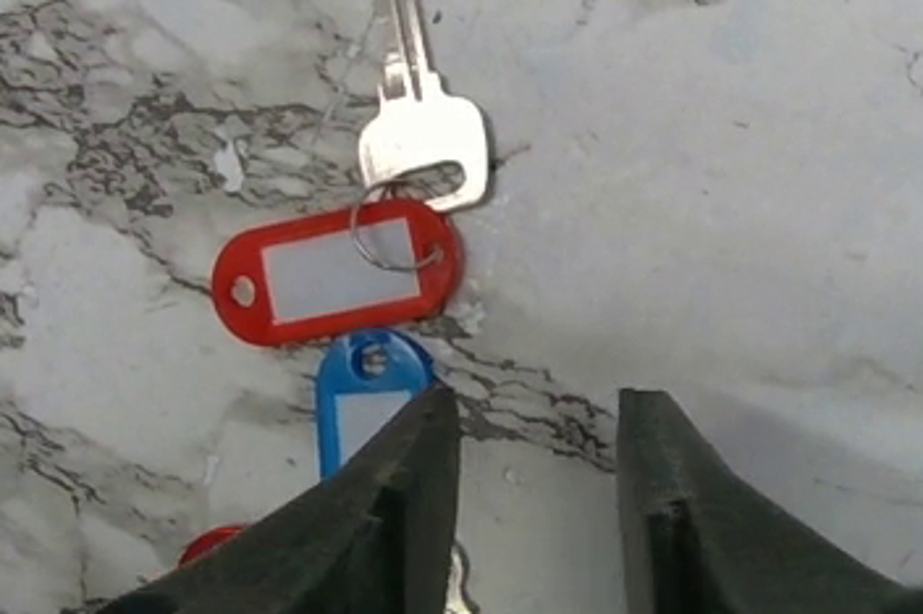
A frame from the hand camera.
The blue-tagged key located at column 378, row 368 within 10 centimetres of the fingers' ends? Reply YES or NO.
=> YES
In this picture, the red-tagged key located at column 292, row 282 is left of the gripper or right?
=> left
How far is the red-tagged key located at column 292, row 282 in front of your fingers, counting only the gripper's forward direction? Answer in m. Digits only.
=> 0.040
